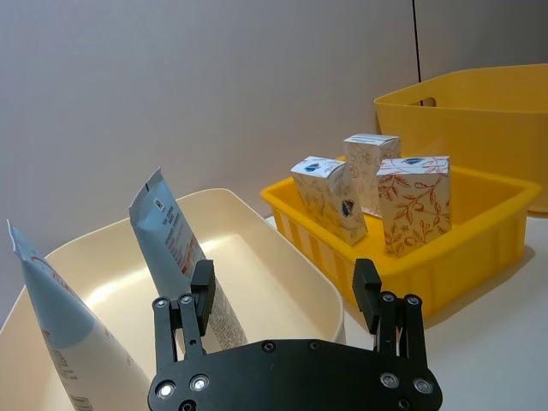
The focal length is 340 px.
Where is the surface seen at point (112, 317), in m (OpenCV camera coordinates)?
(-0.190, 0.130, 0.395)

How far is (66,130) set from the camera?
395mm

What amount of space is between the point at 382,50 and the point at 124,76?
0.383m

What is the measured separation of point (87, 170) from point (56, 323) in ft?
0.925

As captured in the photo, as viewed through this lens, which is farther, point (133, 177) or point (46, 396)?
point (133, 177)

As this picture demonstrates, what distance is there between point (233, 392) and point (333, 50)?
49.1cm

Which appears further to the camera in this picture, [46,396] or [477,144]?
[477,144]

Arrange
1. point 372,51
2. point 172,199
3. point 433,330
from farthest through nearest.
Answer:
point 372,51 → point 433,330 → point 172,199

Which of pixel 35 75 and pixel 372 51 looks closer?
pixel 35 75

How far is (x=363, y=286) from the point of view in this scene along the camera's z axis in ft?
0.544

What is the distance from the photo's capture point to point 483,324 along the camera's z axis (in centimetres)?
26.3

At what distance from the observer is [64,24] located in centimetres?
36.3

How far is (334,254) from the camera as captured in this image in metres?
0.304

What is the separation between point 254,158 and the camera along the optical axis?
50.0 centimetres

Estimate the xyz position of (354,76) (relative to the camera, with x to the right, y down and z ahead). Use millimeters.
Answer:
(125, -203, 521)

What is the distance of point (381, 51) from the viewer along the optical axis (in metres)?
0.527

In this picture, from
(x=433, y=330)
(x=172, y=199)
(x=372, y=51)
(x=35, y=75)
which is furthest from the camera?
(x=372, y=51)

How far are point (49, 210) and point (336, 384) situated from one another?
42.6cm

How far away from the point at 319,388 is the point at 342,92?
0.479 metres

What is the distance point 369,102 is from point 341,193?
0.257m

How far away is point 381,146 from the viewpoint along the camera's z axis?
38.7cm

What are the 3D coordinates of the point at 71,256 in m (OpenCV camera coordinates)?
(-0.257, 0.063, 0.426)

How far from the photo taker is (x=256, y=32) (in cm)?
44.4
